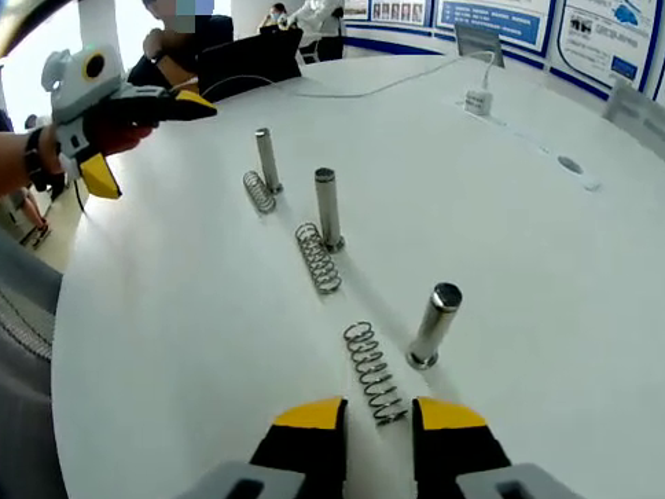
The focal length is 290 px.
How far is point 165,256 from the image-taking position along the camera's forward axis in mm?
205

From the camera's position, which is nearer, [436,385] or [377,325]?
[436,385]

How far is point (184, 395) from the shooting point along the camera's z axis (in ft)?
0.426

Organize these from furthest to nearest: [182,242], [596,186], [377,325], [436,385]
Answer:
[596,186]
[182,242]
[377,325]
[436,385]

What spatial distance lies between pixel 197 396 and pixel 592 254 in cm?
29.9

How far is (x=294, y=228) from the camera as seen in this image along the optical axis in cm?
21.0

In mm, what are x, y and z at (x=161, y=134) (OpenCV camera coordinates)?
(-315, -205, 426)

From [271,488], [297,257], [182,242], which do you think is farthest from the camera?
[182,242]

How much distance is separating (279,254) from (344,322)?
0.067 metres

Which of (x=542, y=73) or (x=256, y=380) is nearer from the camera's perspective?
(x=256, y=380)

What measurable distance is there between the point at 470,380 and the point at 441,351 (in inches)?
0.87

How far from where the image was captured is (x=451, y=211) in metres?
0.211

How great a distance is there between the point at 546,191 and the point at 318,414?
11.07 inches

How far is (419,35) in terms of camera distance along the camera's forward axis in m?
2.223

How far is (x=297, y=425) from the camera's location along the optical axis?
0.285 feet

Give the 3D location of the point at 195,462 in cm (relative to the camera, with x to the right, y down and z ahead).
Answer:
(-7.4, 10.3, 10.4)

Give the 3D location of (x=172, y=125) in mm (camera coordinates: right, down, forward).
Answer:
(-307, -228, 447)

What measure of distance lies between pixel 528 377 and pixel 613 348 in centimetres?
7.7

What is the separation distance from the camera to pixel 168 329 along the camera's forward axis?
0.159 meters

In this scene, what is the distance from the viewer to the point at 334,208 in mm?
167

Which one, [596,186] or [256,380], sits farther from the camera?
[596,186]

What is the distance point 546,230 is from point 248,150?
313mm

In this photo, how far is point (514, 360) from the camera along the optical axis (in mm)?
124
